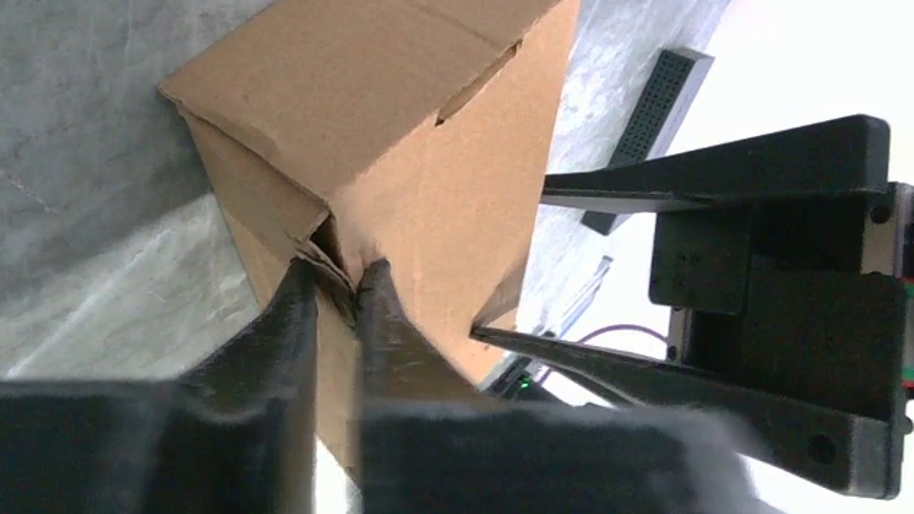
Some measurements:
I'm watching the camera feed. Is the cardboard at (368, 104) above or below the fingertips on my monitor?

above

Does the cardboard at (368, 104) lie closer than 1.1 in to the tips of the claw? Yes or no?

no

